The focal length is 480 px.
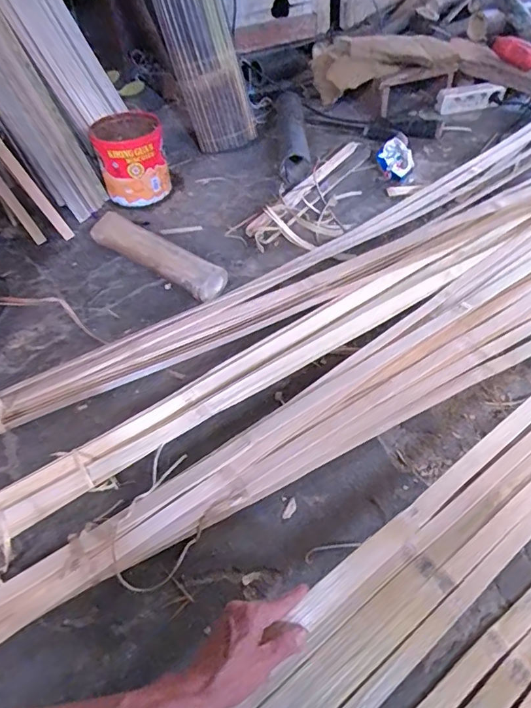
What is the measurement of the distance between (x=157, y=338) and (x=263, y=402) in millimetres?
209

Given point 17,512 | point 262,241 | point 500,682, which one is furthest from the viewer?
point 262,241

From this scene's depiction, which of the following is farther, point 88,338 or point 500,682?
point 88,338

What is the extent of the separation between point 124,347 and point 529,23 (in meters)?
1.551

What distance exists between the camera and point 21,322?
34.50 inches

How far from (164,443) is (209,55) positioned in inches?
37.62

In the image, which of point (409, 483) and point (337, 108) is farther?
point (337, 108)

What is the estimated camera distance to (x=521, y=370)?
0.755 meters

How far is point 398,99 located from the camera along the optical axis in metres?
1.310

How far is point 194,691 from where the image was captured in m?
0.426

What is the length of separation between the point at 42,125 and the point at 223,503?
2.993 feet

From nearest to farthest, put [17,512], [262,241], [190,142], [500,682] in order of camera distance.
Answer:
[500,682], [17,512], [262,241], [190,142]

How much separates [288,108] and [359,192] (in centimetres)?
44.8

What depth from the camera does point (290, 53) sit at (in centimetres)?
149.2

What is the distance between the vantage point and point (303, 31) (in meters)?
1.482

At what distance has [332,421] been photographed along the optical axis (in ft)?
2.266

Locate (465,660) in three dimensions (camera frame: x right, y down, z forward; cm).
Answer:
(21.3, 32.5, 51.6)

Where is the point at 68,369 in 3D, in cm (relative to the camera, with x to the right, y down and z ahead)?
(-30.4, 2.3, 74.6)

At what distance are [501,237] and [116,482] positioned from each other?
828mm

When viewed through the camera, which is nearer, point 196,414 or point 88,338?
point 196,414

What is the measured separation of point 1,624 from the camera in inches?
20.84

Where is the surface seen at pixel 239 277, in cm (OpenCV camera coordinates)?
(-5.1, -15.3, 94.6)

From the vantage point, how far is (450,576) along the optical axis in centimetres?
56.7
